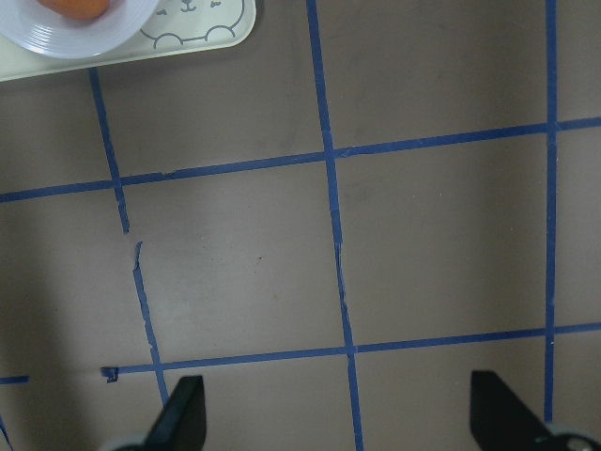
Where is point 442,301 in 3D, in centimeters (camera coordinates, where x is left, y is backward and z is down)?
(-16.6, -51.6, 8.9)

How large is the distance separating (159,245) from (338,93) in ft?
0.88

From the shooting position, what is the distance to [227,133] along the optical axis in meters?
0.48

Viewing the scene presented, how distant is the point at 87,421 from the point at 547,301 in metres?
0.60

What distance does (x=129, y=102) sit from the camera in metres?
0.48

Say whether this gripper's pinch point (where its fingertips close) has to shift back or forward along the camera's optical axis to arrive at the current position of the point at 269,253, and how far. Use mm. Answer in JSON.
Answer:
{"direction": "forward", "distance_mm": 352}

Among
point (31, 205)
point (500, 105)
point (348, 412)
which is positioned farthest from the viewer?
point (348, 412)

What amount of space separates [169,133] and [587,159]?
0.46m

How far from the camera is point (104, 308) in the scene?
538 mm

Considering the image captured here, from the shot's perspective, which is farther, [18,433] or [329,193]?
[18,433]

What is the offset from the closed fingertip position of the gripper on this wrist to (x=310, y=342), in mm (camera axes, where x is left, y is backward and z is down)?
(2, -377, 86)

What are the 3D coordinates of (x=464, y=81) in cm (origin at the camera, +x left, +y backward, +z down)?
(-16.9, -45.7, -15.1)

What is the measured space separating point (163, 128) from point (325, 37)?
20.0 centimetres

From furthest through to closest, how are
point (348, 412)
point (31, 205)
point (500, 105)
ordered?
point (348, 412) > point (31, 205) > point (500, 105)

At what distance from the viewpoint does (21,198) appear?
0.51 metres

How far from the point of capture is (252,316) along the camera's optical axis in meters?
0.53

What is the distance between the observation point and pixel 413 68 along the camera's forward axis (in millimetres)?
456

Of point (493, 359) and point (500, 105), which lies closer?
point (500, 105)

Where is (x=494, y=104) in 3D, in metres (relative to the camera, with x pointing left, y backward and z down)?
(-0.203, -0.461, -0.128)

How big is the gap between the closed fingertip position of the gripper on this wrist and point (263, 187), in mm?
353

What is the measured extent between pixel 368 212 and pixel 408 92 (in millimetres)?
136

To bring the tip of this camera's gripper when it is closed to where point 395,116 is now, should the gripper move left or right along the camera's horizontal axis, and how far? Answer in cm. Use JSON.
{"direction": "right", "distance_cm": 8.8}

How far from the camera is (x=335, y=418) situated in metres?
0.56

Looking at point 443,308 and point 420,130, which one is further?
point 443,308

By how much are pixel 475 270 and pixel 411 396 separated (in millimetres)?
181

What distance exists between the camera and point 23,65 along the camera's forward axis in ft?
1.54

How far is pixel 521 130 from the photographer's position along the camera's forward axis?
46.5 cm
